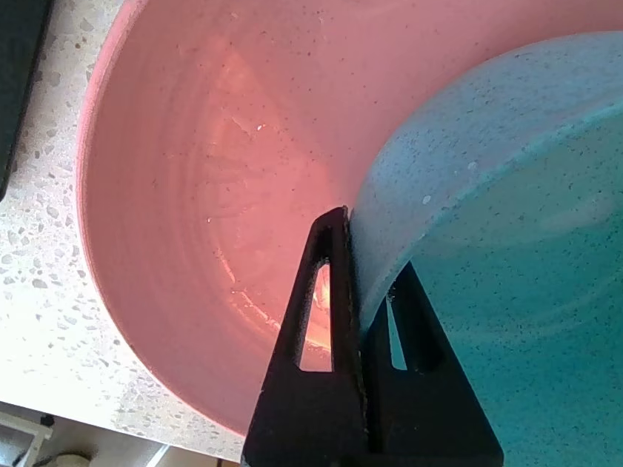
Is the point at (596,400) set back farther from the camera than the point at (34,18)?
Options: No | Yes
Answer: Yes
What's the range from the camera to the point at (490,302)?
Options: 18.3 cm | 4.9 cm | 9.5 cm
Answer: 18.3 cm
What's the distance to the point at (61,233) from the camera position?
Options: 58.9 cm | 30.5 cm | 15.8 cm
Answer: 15.8 cm
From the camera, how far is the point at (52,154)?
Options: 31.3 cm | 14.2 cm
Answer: 14.2 cm
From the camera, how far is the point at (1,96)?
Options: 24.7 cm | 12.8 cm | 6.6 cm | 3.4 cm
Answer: 12.8 cm
